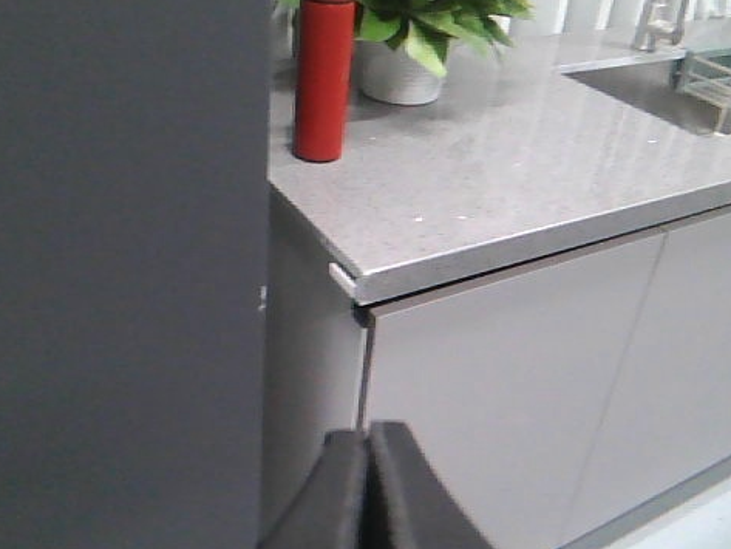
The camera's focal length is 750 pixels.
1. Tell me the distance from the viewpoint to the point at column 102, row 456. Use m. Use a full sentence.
In this image, the depth of the point at column 102, row 456 is roughly 0.622m.
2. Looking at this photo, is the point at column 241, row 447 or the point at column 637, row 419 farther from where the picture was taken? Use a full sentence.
Comparing how far the point at column 241, row 447 and the point at column 637, row 419 are from the camera, the farther is the point at column 637, row 419.
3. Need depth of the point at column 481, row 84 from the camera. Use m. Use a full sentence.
The estimated depth of the point at column 481, row 84 from the camera is 1.289m.
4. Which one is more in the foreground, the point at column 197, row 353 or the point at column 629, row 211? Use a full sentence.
Measured from the camera, the closer of the point at column 197, row 353 and the point at column 629, row 211 is the point at column 197, row 353.
